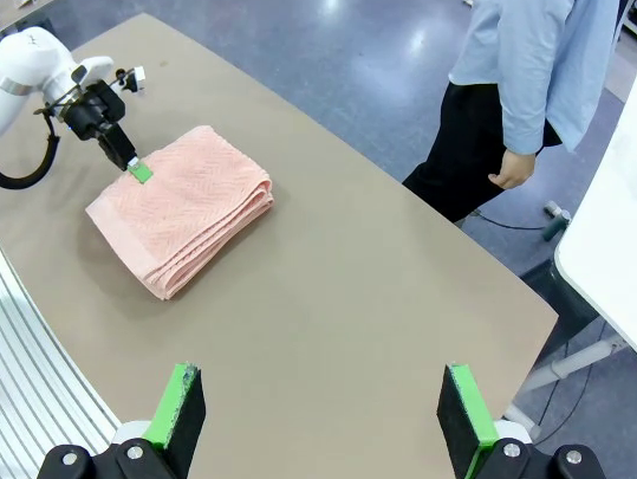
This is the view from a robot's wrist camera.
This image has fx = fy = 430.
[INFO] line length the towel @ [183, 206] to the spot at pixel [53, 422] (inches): 18.4
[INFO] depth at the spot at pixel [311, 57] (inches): 87.4
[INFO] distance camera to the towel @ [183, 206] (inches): 24.3
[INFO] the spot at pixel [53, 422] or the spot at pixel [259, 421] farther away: spot at pixel [53, 422]
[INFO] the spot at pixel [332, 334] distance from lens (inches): 23.7
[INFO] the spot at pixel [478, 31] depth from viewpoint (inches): 26.3
